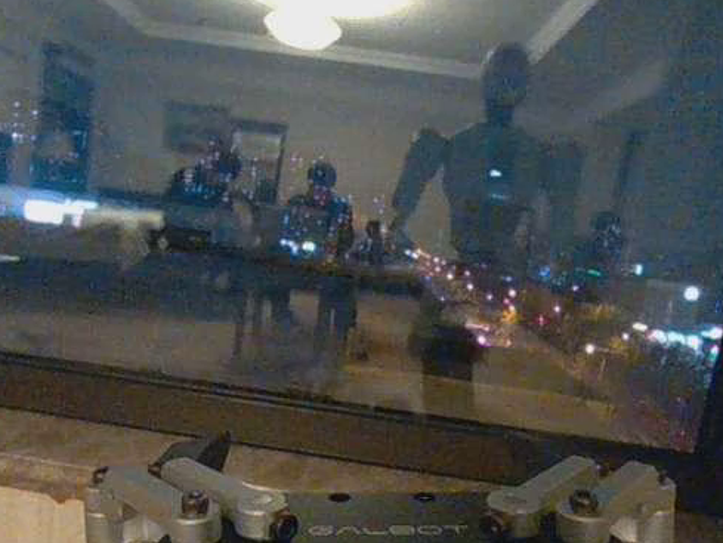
camera depth of pixel (419, 444) (metres) ... 0.658
pixel (661, 336) → pixel (648, 389) length (metres) ... 0.068
straight-line distance pixel (5, 383) to pixel (617, 413) (metres) ... 0.753
distance from camera to pixel (617, 413) (metres) ... 0.723
pixel (657, 383) / pixel (419, 444) distance (metres) ... 0.307
